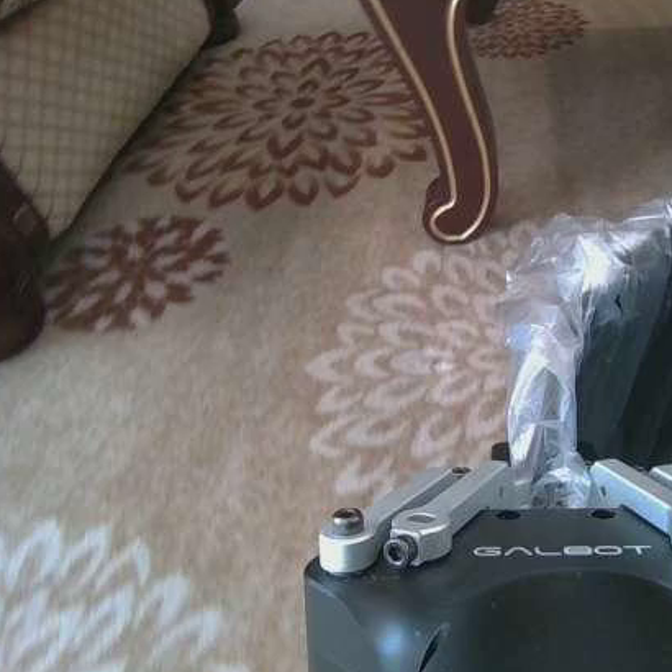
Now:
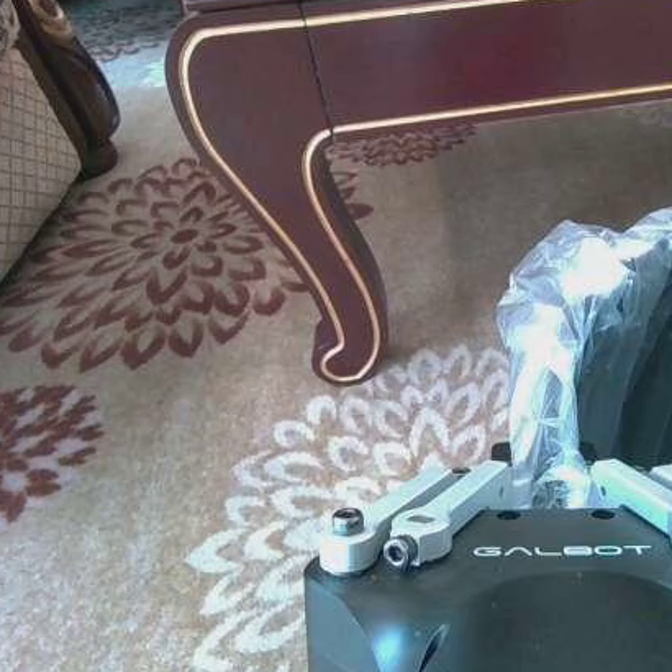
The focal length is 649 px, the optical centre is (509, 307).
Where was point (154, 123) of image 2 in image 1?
[273, 1]
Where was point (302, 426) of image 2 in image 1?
[408, 274]
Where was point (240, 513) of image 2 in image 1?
[350, 337]
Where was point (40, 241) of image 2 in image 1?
[172, 96]
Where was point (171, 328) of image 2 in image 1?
[289, 180]
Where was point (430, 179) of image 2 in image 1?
[540, 73]
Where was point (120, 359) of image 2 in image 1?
[244, 202]
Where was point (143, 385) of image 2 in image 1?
[265, 226]
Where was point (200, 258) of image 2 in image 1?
[317, 123]
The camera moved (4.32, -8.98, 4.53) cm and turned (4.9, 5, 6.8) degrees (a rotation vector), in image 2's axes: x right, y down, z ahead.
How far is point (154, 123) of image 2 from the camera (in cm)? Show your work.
Match in image 1: (273, 1)
Lens distortion: small
With the camera's turn undone = (273, 1) rotated by (-4.9, -5, -6.8) degrees = (184, 89)
Parallax in y = 89 - 123 = -34 px
Pixels from centre = 89 - 307 = -218 px
Depth = (focal length × move down - pixels from centre × move ahead) / parallax = (649 × (-8.98) - (-218) × 4.53) / (-34) = (-5828.02 - (-987.54)) / (-34) = -4840.48 / (-34) = 142.4 cm
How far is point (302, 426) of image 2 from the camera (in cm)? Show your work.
Match in image 1: (408, 274)
Lens distortion: small
With the camera's turn undone = (408, 274) rotated by (-4.9, -5, -6.8) degrees = (349, 345)
Parallax in y = 345 - 426 = -81 px
Pixels from centre = 345 - 307 = 38 px
Depth = (focal length × move down - pixels from centre × move ahead) / parallax = (649 × (-8.98) - 38 × 4.53) / (-81) = (-5828.02 - 172.14) / (-81) = -6000.16 / (-81) = 74.1 cm
